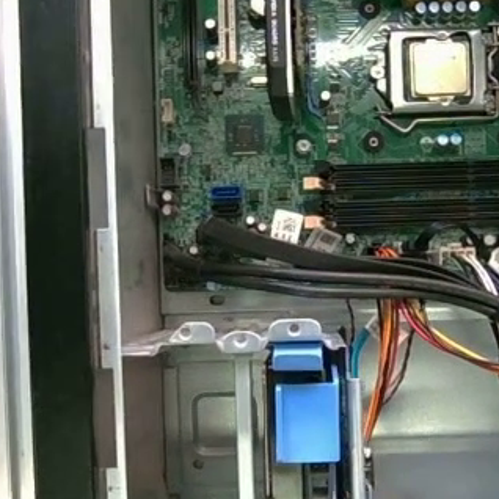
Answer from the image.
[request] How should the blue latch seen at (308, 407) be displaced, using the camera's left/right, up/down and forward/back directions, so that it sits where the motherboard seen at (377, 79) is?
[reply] right: 3.9cm, then up: 15.6cm, then forward: 13.6cm
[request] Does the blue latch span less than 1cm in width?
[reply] no
